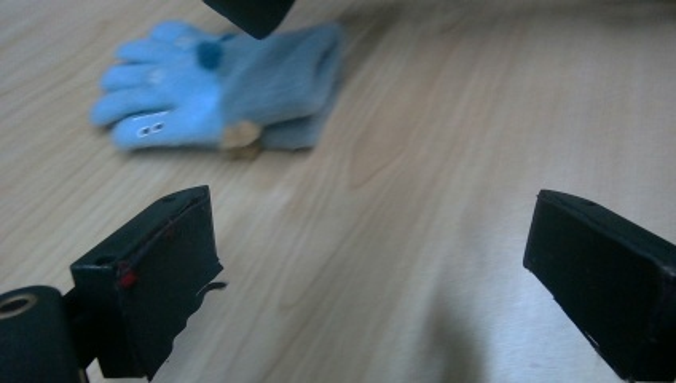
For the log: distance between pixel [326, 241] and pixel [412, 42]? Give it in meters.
Roughly 0.142 m
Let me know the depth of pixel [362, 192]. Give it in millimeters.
Roughly 153 mm
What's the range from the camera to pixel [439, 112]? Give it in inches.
Roughly 7.0 in
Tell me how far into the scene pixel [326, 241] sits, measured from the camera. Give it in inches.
Roughly 5.5 in
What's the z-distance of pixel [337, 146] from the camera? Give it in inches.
Roughly 6.6 in
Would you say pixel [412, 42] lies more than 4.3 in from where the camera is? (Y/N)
Y
